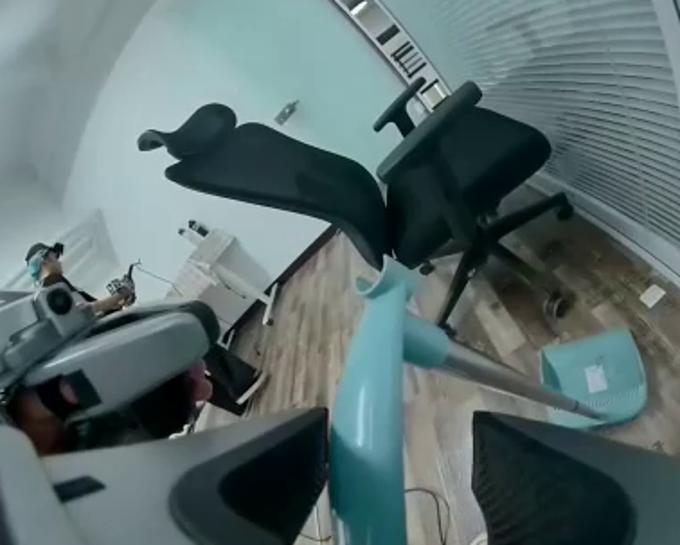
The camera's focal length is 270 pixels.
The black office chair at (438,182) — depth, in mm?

~502 mm.

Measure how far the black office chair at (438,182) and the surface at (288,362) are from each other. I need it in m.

~1.529 m.

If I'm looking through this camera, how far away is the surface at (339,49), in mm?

~1653 mm.

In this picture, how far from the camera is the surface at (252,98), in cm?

~187.2 cm.

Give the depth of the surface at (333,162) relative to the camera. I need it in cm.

~88.3 cm.

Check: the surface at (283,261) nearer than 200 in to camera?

Yes.

